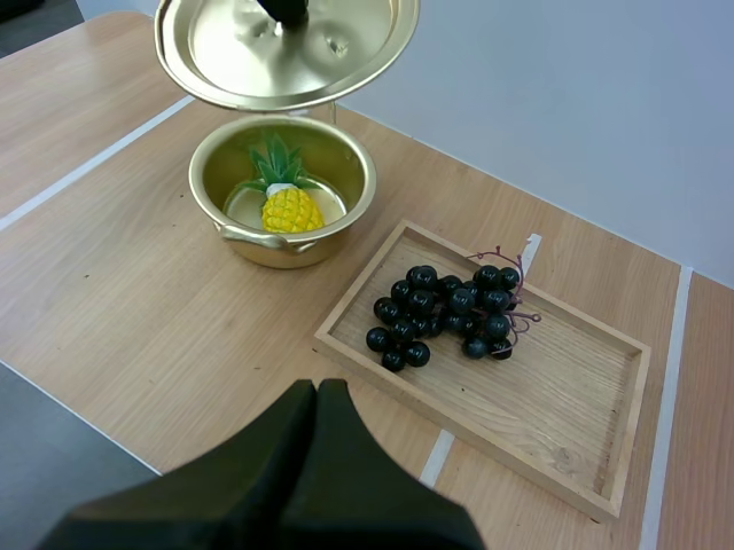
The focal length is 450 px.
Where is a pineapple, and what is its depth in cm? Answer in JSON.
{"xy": [291, 211], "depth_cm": 39.0}
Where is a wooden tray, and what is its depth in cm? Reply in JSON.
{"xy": [552, 411], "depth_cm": 36.9}
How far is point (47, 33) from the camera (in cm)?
170.1
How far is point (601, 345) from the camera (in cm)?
41.1
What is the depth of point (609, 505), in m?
0.32
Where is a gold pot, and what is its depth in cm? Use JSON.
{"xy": [335, 157], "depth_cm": 45.7}
